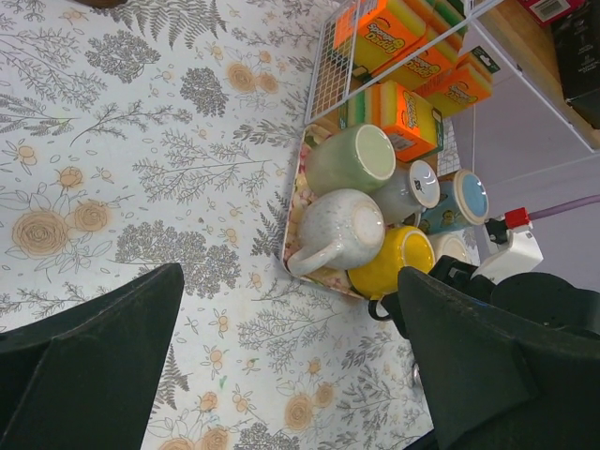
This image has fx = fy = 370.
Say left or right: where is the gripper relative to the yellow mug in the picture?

left

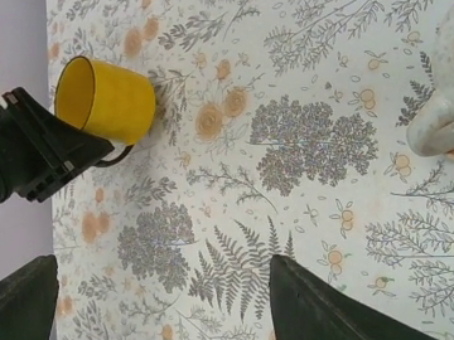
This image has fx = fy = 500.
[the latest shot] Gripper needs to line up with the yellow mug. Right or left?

left

